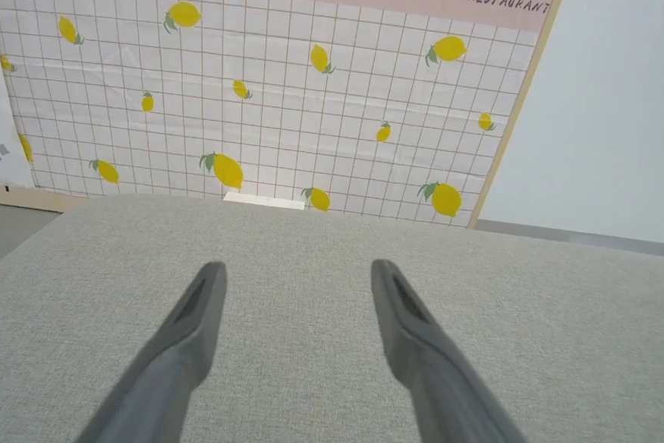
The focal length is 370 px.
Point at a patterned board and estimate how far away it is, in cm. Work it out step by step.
Position in the image: (195, 91)
Edges: (6, 80), (507, 120)
Apparent size = sqrt((507 - 6)^2 + (120 - 80)^2) = 503 px
Physical size: about 125.4 cm
Distance from the camera = focal length * physical size / apparent size = 370 * 125.4 / 503 = 92.2 cm
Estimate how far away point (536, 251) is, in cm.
46.1
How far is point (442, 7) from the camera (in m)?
0.77
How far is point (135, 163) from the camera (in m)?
1.02
